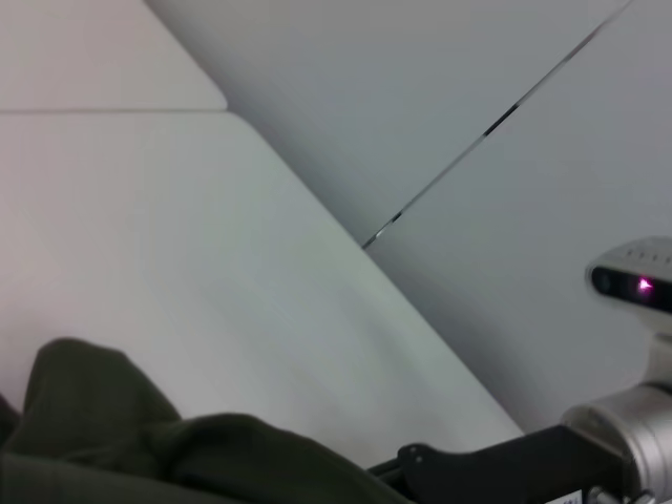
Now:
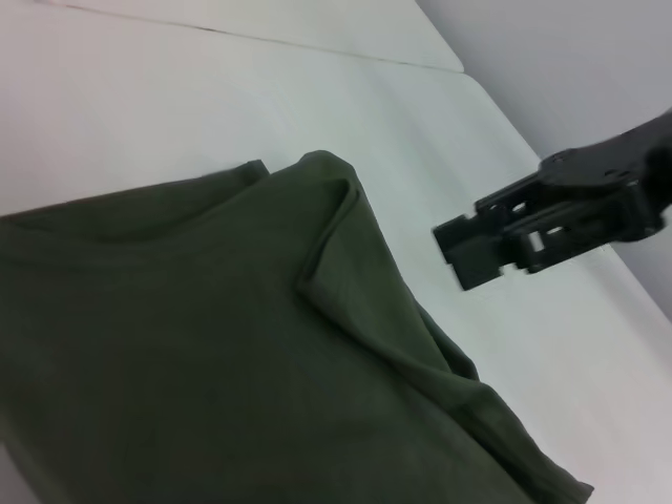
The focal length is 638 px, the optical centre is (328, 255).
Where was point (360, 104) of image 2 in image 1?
[26, 198]
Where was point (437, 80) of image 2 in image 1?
[182, 127]
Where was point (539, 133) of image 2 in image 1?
[326, 179]
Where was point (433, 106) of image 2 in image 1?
[171, 170]
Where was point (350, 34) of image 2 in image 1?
[26, 76]
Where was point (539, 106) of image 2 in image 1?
[322, 147]
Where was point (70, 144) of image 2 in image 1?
out of view
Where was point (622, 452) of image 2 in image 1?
out of view
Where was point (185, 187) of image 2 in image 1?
out of view
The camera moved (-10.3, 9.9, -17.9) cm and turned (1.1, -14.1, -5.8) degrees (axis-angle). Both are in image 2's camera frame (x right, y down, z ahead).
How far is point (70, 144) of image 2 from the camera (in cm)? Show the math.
In image 1: out of view, so can't triangulate
Depth by eye ≈ 33.4 cm
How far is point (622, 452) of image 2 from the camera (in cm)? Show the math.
In image 1: out of view, so can't triangulate
Depth by eye ≈ 50.1 cm
